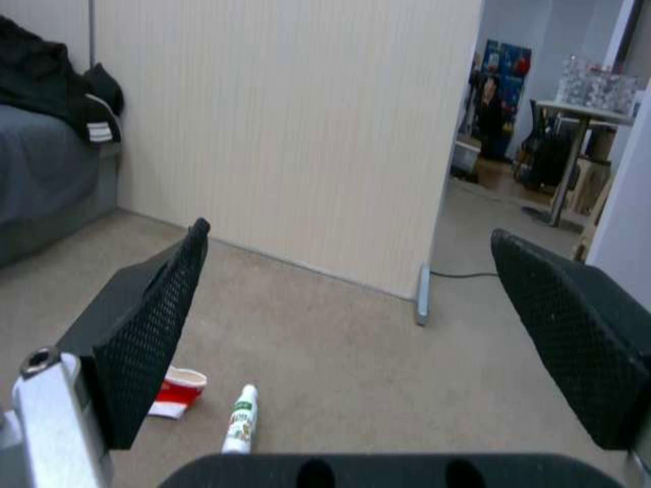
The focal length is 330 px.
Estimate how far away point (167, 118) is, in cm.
120.6
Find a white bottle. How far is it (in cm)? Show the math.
Pixel: (241, 432)
Opposite edges: (230, 417), (255, 422)
Size in the image = sqrt((255 - 230)^2 + (422 - 417)^2) = 25 px
Actual size: about 4.6 cm
Depth = focal length * actual size / size in the image = 330 * 4.6 / 25 = 60.7 cm
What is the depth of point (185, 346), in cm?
78.7
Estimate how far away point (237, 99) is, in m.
1.154
